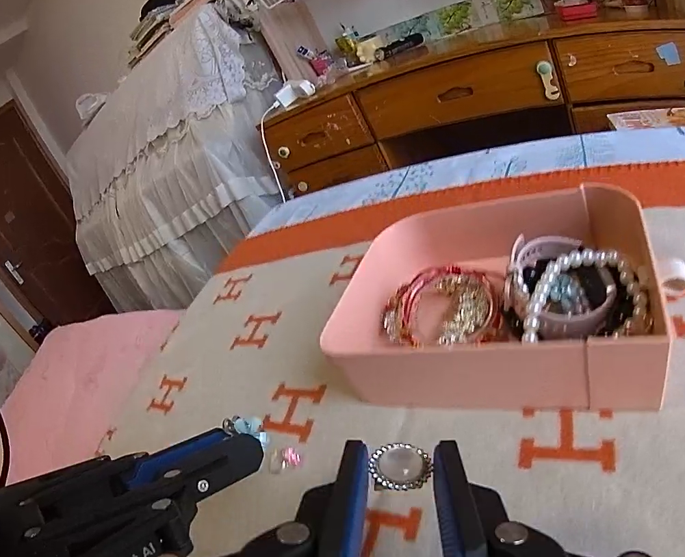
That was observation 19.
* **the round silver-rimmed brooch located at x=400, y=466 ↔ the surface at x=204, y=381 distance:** 27.3 cm.
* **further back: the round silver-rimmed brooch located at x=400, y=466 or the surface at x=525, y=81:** The surface at x=525, y=81.
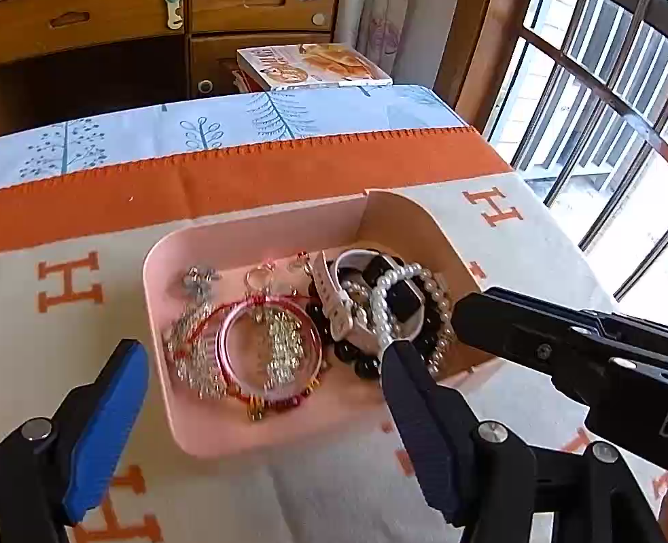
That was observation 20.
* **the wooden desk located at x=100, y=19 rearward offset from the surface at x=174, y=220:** 34.6 cm.
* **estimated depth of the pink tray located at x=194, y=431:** 19.6 cm.
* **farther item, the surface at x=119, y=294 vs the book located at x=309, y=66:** The book located at x=309, y=66.
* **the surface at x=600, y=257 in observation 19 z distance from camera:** 19.2 cm.
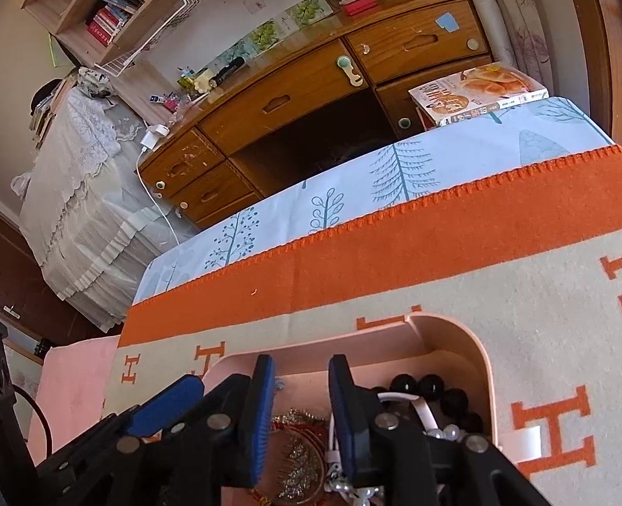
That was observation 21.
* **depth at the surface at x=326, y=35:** 58.1 cm.
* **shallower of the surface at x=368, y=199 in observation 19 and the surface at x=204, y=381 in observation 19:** The surface at x=204, y=381 in observation 19.
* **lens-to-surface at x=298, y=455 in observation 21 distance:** 14.7 cm.
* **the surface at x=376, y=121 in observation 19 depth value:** 103.3 cm.
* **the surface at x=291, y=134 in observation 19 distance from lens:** 115.5 cm.
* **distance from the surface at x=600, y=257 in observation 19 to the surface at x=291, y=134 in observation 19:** 108.2 cm.
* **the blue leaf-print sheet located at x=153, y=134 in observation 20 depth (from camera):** 34.2 cm.
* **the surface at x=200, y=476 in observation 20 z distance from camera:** 18.5 cm.
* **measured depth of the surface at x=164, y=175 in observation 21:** 95.7 cm.
